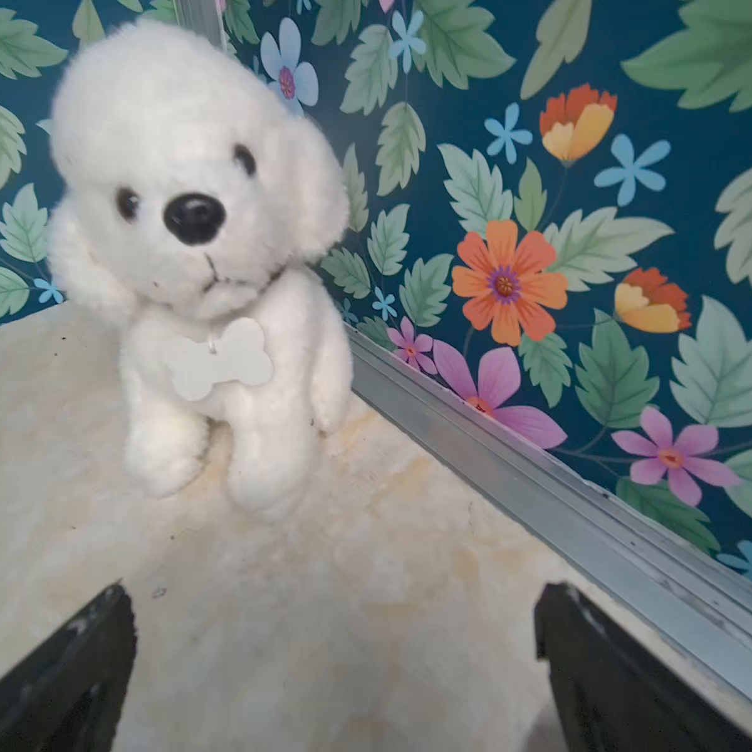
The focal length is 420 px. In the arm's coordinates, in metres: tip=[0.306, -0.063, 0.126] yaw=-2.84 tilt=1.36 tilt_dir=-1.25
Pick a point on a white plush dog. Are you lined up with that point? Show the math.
White plush dog: pixel (208, 261)
Going straight down, the gripper lands at: (350, 751)
Error right in the image ≈ -0.047 m
Error up in the image ≈ 0.117 m
Image right, in the arm's axes = (cos(yaw), sin(yaw)) = (cos(-2.84), sin(-2.84)) = (-0.955, -0.297)
Image up, in the arm's axes = (-sin(yaw), cos(yaw)) = (0.297, -0.955)
Move = error right × image right + error up × image up = -0.047 × (-0.955, -0.297) + 0.117 × (0.297, -0.955) = (0.080, -0.098) m
Goal = tip + move = (0.306, -0.063) + (0.080, -0.098) = (0.386, -0.161) m
Distance to move = √(0.080² + (-0.098)²) = 0.127 m
Lined up (within 0.02 m)? 0.127 ≥ 0.02, so no
